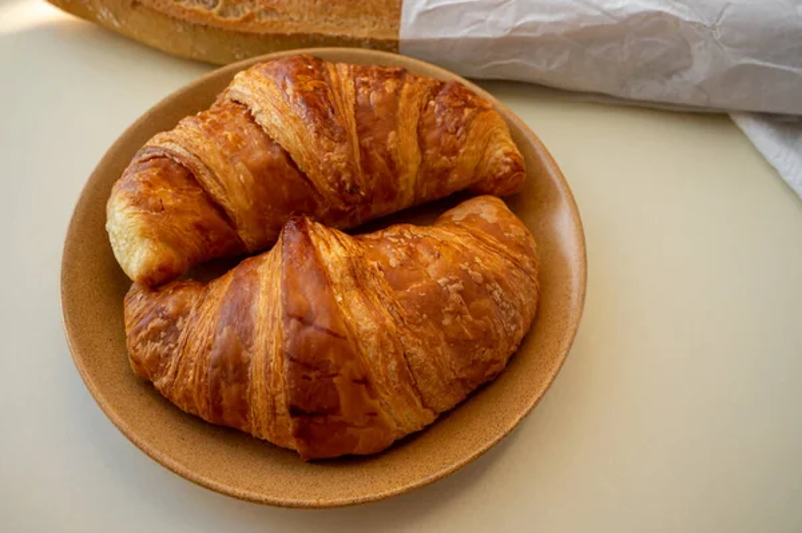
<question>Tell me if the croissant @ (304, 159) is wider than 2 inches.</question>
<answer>Yes</answer>
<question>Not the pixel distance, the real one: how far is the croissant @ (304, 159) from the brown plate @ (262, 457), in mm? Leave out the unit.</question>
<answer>114</answer>
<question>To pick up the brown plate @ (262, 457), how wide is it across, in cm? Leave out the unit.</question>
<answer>18.8</answer>
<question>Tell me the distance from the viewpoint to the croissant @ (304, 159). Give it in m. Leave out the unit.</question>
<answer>0.375</answer>
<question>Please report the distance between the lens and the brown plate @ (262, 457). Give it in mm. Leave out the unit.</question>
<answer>349</answer>
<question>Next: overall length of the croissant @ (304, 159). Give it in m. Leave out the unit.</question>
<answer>0.158</answer>
